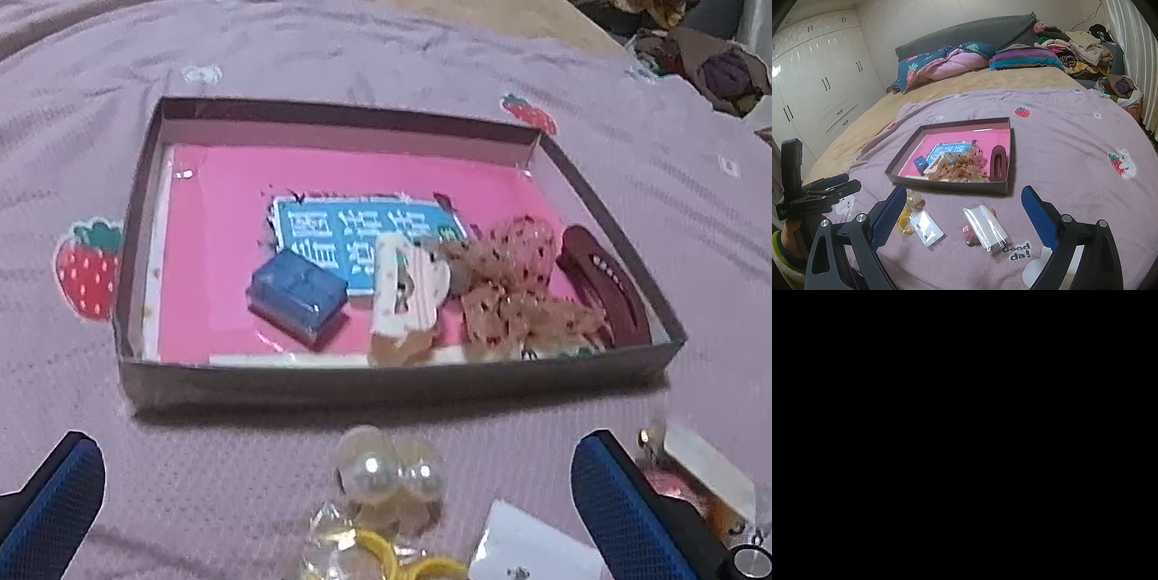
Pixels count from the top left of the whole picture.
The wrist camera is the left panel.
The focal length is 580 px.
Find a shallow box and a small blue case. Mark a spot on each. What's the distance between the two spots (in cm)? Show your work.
Shallow box: at (390, 384), depth ≈ 25.0 cm
Small blue case: at (294, 299), depth ≈ 27.9 cm
Offset in the image plane ≈ 5.7 cm
Depth offset = 27.9 - 25.0 = 2.9 cm
Total distance = √(offset in the image plane² + depth offset²) = √(5.7² + 2.9²) = 6.4 cm
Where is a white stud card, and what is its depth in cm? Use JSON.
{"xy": [533, 574], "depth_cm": 20.7}
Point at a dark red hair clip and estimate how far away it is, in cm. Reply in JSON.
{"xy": [601, 285], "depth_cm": 33.0}
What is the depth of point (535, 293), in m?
0.311
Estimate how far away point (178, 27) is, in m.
0.519
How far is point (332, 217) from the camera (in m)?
0.363
